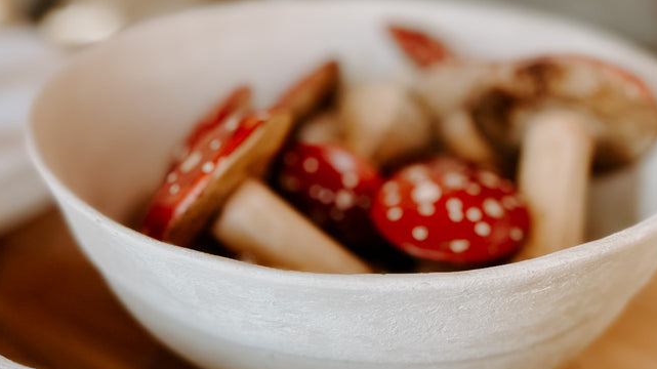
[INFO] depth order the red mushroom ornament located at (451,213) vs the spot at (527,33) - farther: the spot at (527,33)
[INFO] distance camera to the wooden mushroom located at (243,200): 41.9 cm
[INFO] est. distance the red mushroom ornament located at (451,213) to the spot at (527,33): 18.5 cm
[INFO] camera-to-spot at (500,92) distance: 50.7 cm
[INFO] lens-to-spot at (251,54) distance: 57.7 cm
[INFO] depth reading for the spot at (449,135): 52.1 cm
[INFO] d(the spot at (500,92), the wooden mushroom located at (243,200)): 14.1 cm
